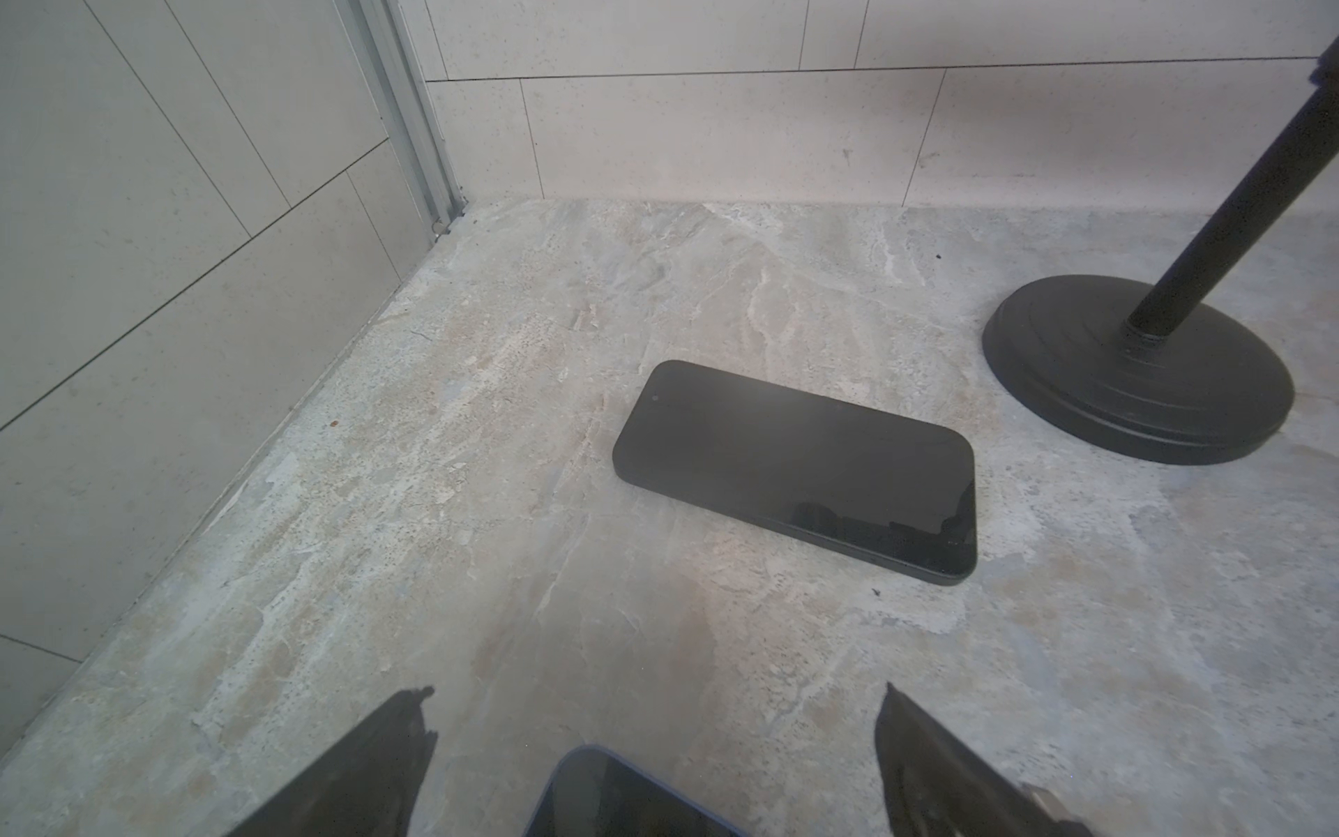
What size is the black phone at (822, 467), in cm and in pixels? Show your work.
Physical size ≈ 14.6 cm
Edge pixels: (634, 408), (974, 516)
Size in the image = √((974 - 634)² + (516 - 408)²) = 357 px
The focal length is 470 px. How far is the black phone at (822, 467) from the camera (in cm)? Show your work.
Distance from the camera = focal length · physical size / size in the image = 470 · 14.6 / 357 = 19.2 cm
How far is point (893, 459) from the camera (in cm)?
19.6
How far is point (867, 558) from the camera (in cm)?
17.3
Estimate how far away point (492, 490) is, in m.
0.21
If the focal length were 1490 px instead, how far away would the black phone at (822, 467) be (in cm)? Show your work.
Distance from the camera = focal length · physical size / size in the image = 1490 · 14.6 / 357 = 60.9 cm
